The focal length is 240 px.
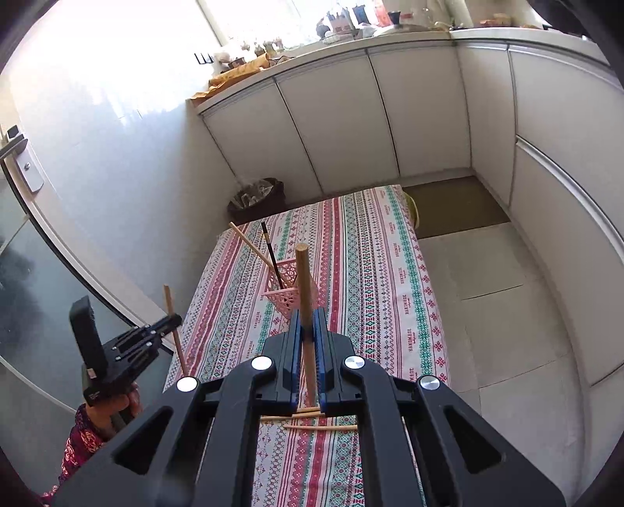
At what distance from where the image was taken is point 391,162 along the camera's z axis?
1024mm

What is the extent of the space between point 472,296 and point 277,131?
3.358 feet

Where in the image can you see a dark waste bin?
(257,199)

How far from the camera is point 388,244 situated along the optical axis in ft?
1.697

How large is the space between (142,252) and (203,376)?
0.423 metres

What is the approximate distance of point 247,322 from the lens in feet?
1.671

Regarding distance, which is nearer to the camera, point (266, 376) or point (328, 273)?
point (266, 376)

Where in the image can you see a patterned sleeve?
[87, 433]

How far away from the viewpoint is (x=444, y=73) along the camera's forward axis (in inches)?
25.81

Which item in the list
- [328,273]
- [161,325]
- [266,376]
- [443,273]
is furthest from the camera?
[443,273]

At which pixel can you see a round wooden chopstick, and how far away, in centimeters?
(304, 281), 9.8 centimeters

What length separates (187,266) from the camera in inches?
30.94

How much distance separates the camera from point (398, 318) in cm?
39.0

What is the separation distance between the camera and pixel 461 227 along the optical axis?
0.843 meters

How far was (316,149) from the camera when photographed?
1023 millimetres

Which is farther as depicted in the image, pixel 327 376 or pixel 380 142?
pixel 380 142

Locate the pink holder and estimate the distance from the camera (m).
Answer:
(287, 295), 0.415 m

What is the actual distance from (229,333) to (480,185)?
1272 mm

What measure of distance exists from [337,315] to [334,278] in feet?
0.307

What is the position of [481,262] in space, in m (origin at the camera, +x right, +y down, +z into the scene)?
(0.625, 0.014, 0.706)

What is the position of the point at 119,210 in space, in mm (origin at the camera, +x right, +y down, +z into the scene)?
(-549, -139, 532)
